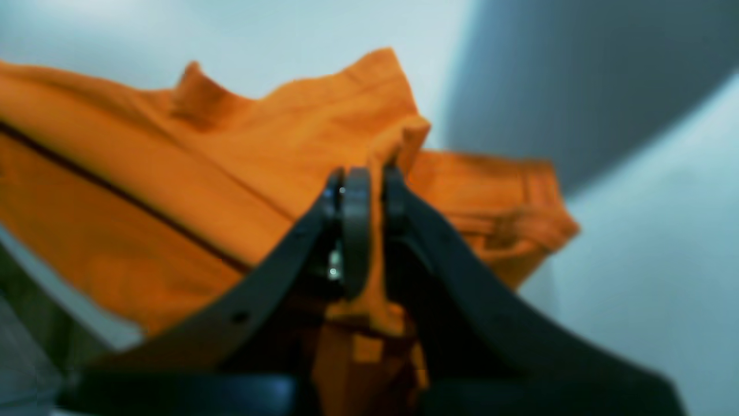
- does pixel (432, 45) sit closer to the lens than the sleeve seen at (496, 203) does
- no
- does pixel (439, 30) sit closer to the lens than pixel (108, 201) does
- yes
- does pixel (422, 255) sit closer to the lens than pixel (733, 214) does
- yes
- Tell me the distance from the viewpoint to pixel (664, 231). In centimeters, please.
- Somewhere near 12.7 cm.
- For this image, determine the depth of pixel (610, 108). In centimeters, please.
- Looks like 13.5 cm.
